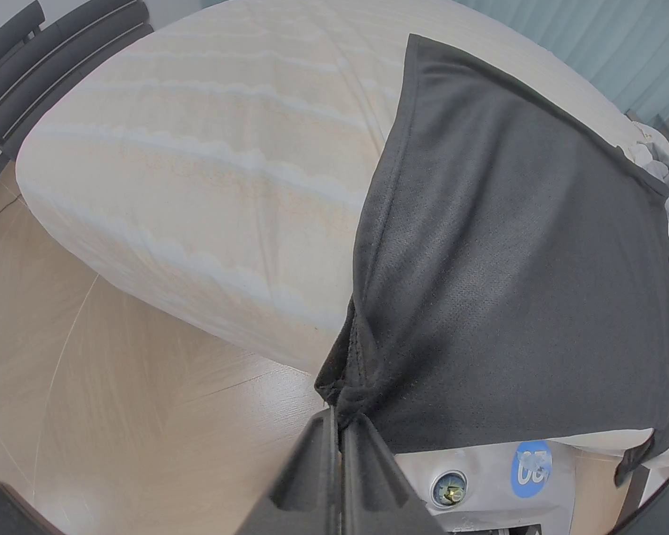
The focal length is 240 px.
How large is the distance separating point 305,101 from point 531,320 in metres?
0.244

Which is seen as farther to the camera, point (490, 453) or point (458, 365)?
point (490, 453)

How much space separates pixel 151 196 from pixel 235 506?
0.627 meters

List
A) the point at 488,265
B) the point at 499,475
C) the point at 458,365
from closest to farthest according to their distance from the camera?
the point at 458,365 < the point at 488,265 < the point at 499,475

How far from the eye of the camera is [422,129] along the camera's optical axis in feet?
0.592

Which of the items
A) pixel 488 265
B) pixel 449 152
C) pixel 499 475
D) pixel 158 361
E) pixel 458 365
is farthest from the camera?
pixel 158 361

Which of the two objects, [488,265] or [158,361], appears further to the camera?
[158,361]

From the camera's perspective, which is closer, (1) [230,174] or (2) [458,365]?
(2) [458,365]

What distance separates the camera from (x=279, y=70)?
0.677ft

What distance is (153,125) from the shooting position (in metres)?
0.166

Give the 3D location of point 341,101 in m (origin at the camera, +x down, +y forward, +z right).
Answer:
(-0.143, 0.193, 0.005)

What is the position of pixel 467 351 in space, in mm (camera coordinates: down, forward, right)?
(50, 134, 81)

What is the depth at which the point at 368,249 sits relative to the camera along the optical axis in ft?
0.466

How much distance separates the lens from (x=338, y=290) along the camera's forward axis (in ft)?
0.451

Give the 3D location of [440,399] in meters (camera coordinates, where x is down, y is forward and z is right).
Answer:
(0.077, 0.126, 0.063)

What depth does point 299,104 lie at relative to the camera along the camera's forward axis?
7.32 inches

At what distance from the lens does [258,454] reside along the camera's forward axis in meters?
0.435

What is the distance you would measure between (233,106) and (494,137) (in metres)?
0.235

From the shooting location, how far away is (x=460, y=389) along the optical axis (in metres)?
0.127

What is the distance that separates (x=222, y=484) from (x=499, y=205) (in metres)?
0.681

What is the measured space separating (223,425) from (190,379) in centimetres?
13.0

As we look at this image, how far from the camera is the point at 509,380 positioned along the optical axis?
12.9cm

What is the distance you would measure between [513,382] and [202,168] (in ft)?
0.833
